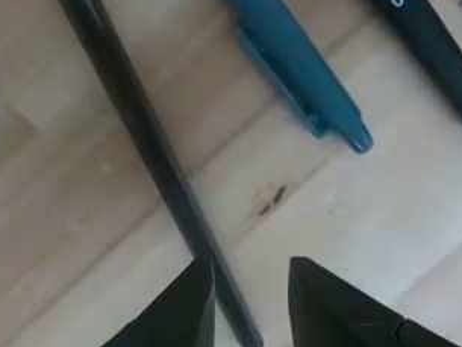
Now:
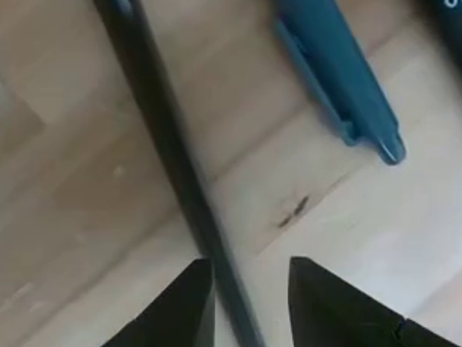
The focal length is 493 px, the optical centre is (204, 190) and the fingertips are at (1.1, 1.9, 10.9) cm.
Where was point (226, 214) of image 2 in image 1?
[207, 204]
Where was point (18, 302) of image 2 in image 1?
[26, 286]
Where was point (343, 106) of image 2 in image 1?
[306, 102]
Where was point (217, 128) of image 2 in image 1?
[191, 126]
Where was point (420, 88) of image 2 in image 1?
[385, 82]
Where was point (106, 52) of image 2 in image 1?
[86, 64]
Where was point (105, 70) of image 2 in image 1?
[86, 80]
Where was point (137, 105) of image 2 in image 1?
[116, 109]
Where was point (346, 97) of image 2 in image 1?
[307, 93]
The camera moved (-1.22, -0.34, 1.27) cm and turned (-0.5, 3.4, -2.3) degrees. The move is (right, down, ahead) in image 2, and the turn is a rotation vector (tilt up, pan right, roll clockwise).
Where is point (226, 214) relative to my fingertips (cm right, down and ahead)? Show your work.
In image 1: (207, 204)
Lens distortion: small
Without the rotation = (207, 204) rotated by (0.5, -3.4, 2.3) degrees = (177, 199)
Parallax in x = 177 - 226 = -49 px
Pixels from centre = 177 - 204 = -27 px
Depth = (focal length * move right - pixels from centre * move ahead) / parallax = (493 * (-1.22) - (-27) * 1.27) / (-49) = (-601.46 - (-34.29)) / (-49) = -567.17 / (-49) = 11.6 cm
Right of the camera = (x - centre x) * depth / focal length = (226 - 204) * 11.6 / 493 = 0.5 cm
Down from the camera = (y - centre y) * depth / focal length = (214 - 190) * 11.6 / 493 = 0.6 cm
From the fingertips = (right, down, depth) - fingertips = (0.5, 0.6, 11.6) - (1.1, 1.9, 10.9) = (-0.6, -1.3, 0.7) cm
If I closed now, would that point be between the fingertips? maybe
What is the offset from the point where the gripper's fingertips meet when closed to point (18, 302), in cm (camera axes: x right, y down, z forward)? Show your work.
In image 1: (26, 286)
Lens distortion: small
Without the rotation = (26, 286) rotated by (0.5, -3.4, 2.3) degrees = (-11, 276)
Parallax in x = -11 - 18 = -29 px
Pixels from centre = -11 - 204 = -215 px
Depth = (focal length * move right - pixels from centre * move ahead) / parallax = (493 * (-1.22) - (-215) * 1.27) / (-29) = (-601.46 - (-273.05)) / (-29) = -328.41 / (-29) = 11.3 cm
Right of the camera = (x - centre x) * depth / focal length = (18 - 204) * 11.3 / 493 = -4.3 cm
Down from the camera = (y - centre y) * depth / focal length = (302 - 190) * 11.3 / 493 = 2.6 cm
From the fingertips = (right, down, depth) - fingertips = (-4.3, 2.6, 11.3) - (1.1, 1.9, 10.9) = (-5.4, 0.7, 0.4) cm
If I closed now, would that point be between the fingertips? no
